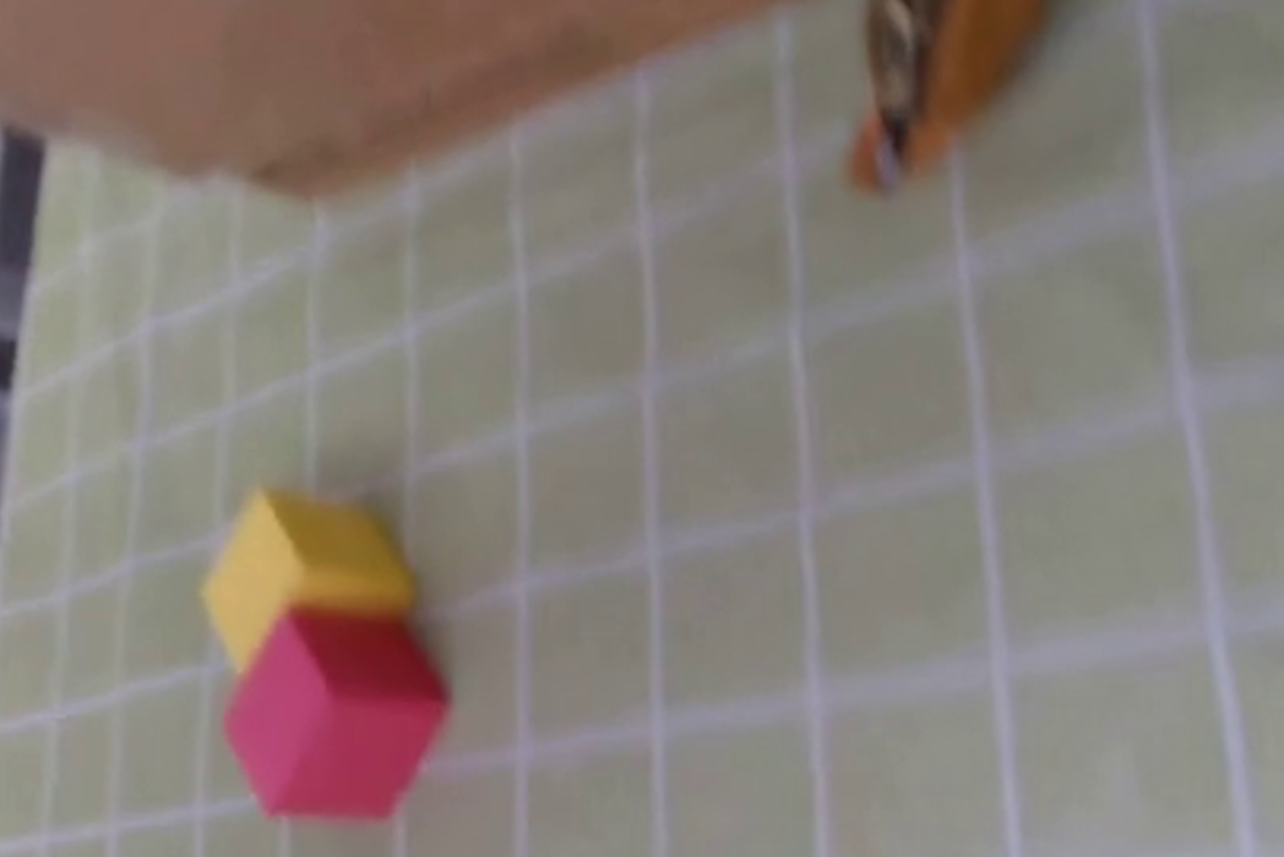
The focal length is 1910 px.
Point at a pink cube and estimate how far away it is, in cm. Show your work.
Position in the image: (343, 703)
Endpoints: (229, 708), (441, 722)
Size in the image = √((441 − 229)² + (722 − 708)²) = 212 px
True size ≈ 5.2 cm
Depth = focal length × true size ÷ size in the image = 1910 × 5.2 ÷ 212 = 46.8 cm
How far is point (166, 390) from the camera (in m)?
0.60
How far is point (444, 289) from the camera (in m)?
0.51
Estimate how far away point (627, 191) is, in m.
0.47
